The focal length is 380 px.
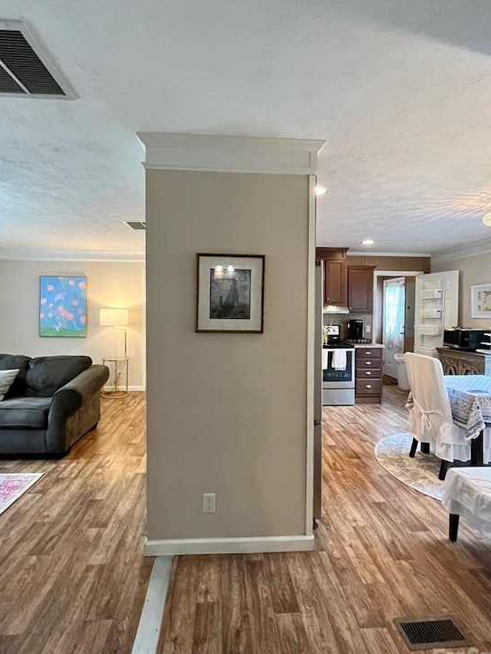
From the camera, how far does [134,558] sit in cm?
236

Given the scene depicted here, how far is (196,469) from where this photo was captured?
2.36m

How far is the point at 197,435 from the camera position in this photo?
235 centimetres

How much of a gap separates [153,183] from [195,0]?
3.69 feet

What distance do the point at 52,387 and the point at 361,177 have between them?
3.99 m

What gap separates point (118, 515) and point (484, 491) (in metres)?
2.43

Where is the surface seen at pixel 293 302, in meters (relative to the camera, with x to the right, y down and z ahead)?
(0.30, -0.15, 2.39)

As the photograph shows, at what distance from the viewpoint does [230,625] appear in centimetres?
187

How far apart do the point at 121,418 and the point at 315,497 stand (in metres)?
3.45

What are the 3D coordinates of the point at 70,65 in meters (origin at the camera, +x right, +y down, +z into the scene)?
(-0.73, -1.09, 1.54)

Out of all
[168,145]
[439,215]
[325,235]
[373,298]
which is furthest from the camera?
[373,298]

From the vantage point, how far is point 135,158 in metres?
2.54

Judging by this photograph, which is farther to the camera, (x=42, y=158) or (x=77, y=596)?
(x=42, y=158)

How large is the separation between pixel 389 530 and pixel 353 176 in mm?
2564

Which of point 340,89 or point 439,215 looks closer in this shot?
point 340,89

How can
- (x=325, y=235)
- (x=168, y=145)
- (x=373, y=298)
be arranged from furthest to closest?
(x=373, y=298) > (x=325, y=235) > (x=168, y=145)

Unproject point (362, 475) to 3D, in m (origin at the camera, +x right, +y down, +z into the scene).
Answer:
(1.08, 1.36, 3.61)

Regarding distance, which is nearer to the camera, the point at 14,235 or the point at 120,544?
the point at 120,544

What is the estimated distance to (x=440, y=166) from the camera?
8.82ft

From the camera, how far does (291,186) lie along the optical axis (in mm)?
2339

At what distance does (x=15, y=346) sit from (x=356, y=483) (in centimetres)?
608

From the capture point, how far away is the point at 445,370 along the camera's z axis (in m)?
6.08

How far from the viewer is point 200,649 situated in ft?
5.72
